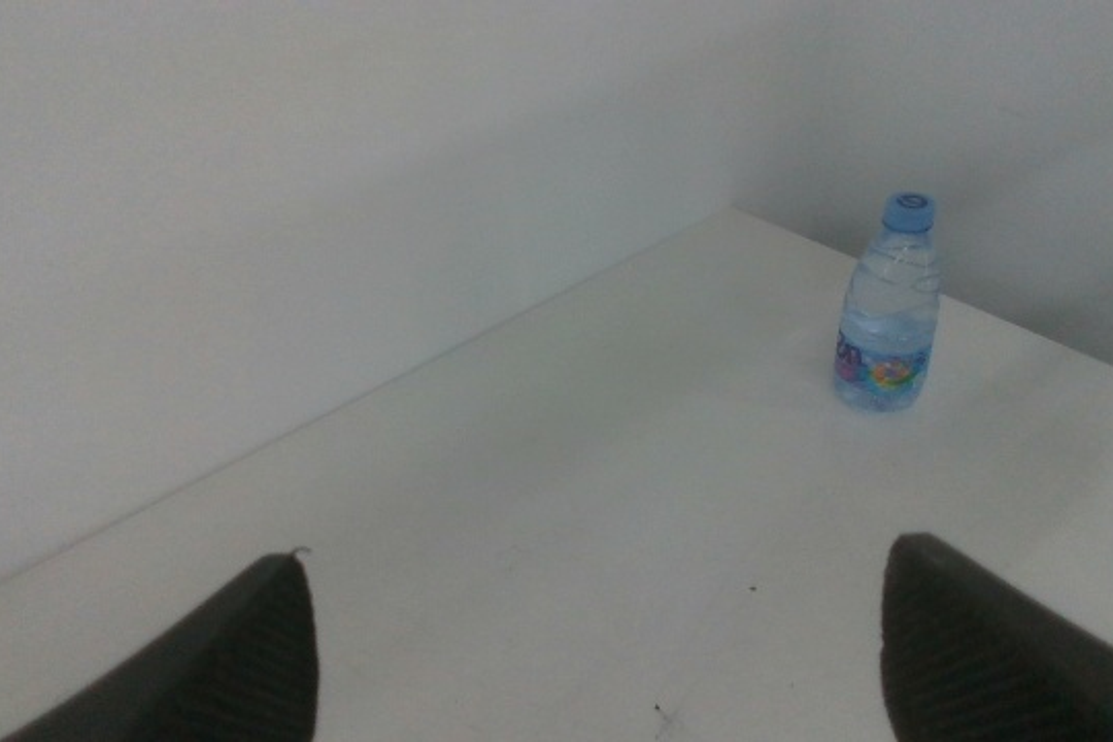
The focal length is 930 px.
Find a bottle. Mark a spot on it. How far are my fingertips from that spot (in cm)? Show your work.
Where the fingertips would meet: at (602, 615), depth ≈ 11.9 cm
Bottle: at (887, 310), depth ≈ 63.5 cm
Ahead = object depth − fingertip depth = 63.5 − 11.9 = 51.6 cm
Right of the fingertips ≈ 21.1 cm
Down from the fingertips ≈ -7.3 cm
Total distance = √(ahead² + right² + down²) = √(51.6² + 21.1² + (-7.3)²) = 56.2 cm
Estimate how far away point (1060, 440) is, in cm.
66.3
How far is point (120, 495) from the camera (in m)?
0.665
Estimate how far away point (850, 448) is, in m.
0.667
